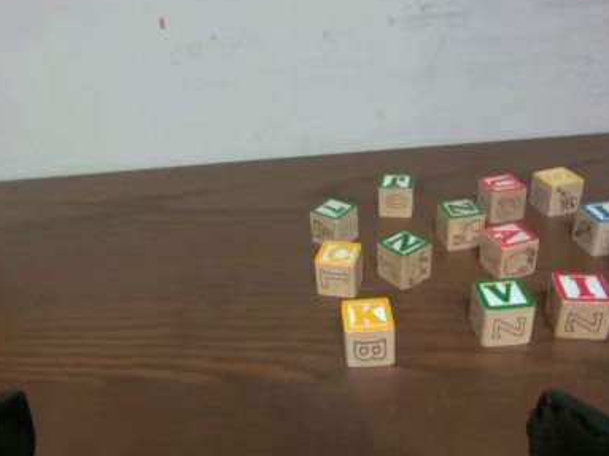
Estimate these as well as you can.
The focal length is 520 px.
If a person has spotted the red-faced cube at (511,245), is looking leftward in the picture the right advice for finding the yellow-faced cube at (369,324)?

Yes

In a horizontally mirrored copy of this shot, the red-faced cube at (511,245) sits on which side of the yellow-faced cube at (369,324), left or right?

Left

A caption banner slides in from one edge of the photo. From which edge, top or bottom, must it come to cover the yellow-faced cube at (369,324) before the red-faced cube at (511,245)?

Bottom

